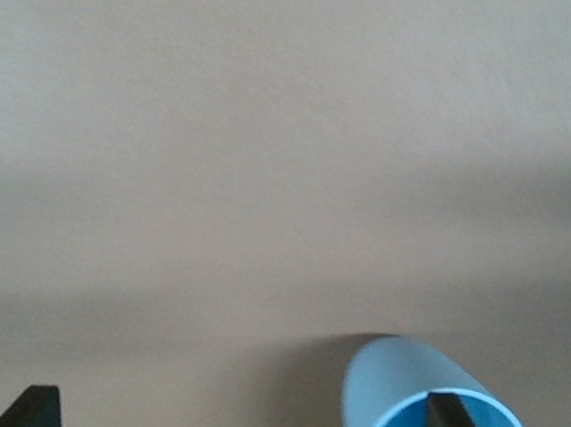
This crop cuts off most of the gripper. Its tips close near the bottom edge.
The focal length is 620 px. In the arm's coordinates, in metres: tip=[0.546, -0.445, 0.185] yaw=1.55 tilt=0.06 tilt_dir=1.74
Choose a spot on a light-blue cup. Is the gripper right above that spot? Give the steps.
Light-blue cup: at (393, 375)
Where the gripper would land: (244, 275)
Gap right in the image ≈ 0.070 m
Gap up in the image ≈ -0.037 m
Image right, in the arm's axes = (cos(yaw), sin(yaw)) = (cos(1.55), sin(1.55)) = (0.021, 1.000)
Image up, in the arm's axes = (-sin(yaw), cos(yaw)) = (-1.000, 0.021)
Move = gap right * image right + gap up * image up = 0.070 * (0.021, 1.000) + (-0.037) * (-1.000, 0.021) = (0.038, 0.069) m
Goal = tip + move = (0.546, -0.445) + (0.038, 0.069) = (0.584, -0.376) m
Length of the move = sqrt(0.038^2 + 0.069^2) = 0.079 m
Lined up (within 0.02 m)? 0.079 >= 0.02, so no
